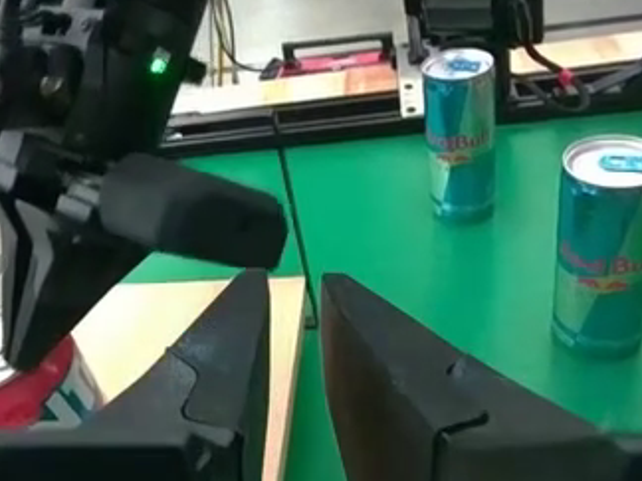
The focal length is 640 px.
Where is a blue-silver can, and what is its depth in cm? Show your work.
Location: (456, 68)
Edges: (458, 48), (458, 218)
Size in the image = 218 − 48 = 170 px
Real size ≈ 13.9 cm
Distance = focal length × real size ÷ size in the image = 640 × 13.9 ÷ 170 = 52.3 cm
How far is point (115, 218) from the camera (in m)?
0.204
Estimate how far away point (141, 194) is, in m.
0.200
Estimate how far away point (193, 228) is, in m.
0.196
